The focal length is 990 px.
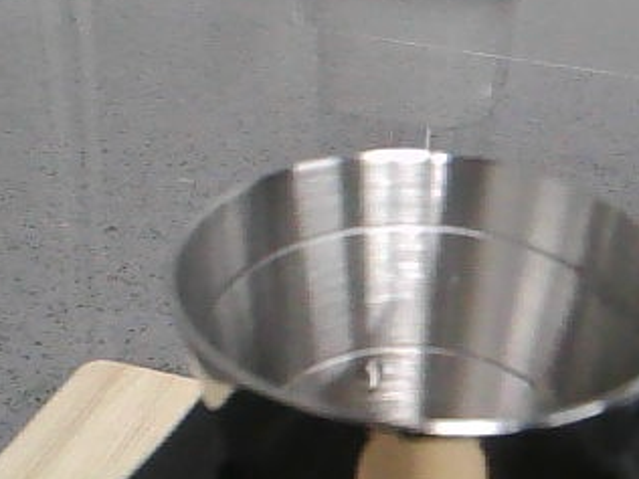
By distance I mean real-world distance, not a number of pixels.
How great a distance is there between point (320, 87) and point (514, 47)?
19.0 cm

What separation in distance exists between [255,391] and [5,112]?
0.58m

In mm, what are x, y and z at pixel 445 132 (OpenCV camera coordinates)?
(81, -69, 634)

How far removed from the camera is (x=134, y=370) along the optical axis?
385 millimetres

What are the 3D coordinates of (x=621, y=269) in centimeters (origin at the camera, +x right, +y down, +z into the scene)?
(3.1, 0.3, 10.0)

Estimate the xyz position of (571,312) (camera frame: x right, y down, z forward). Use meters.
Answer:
(0.027, 0.008, 0.106)

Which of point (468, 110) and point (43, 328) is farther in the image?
point (468, 110)

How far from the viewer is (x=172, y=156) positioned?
0.58 meters

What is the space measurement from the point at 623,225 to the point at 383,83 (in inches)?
24.04

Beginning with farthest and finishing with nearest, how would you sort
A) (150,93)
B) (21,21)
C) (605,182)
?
(21,21)
(150,93)
(605,182)

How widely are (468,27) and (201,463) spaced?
0.77m

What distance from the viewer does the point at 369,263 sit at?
11.7 centimetres

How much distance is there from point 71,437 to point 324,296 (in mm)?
258

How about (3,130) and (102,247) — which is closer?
(102,247)

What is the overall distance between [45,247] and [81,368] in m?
0.12

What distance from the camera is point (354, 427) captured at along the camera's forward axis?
0.07m

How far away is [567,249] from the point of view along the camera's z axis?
10.6 centimetres

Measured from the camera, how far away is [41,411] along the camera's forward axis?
1.194 feet

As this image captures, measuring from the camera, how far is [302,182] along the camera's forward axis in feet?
0.37

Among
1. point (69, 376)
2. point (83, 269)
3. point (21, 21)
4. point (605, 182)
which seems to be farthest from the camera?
point (21, 21)

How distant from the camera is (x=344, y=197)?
0.11 meters

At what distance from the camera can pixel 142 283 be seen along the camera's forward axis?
1.535ft

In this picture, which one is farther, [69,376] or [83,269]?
[83,269]
